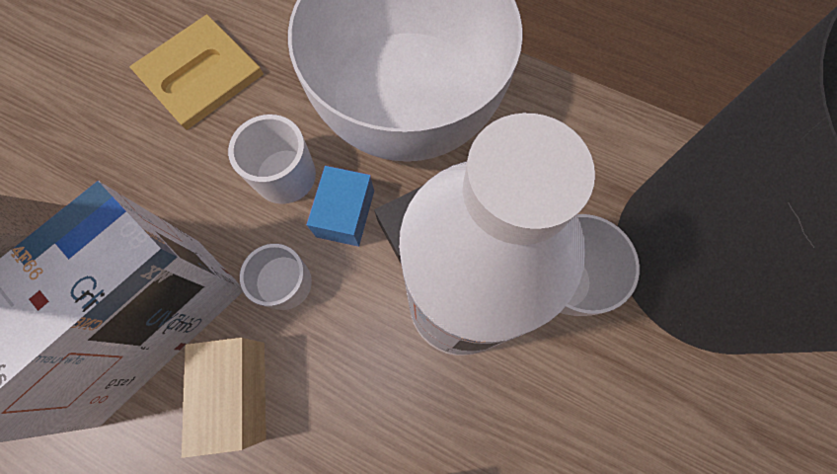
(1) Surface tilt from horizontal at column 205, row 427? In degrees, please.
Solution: 0 degrees
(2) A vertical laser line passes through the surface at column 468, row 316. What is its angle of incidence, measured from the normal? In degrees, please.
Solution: 63 degrees
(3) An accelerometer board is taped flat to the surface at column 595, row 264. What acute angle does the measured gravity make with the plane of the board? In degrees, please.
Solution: 16 degrees
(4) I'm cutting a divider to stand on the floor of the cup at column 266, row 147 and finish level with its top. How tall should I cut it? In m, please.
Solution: 0.040 metres
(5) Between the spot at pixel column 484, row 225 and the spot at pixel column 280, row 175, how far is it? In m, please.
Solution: 0.201 metres
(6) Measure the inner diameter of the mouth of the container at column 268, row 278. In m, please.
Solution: 0.035 metres
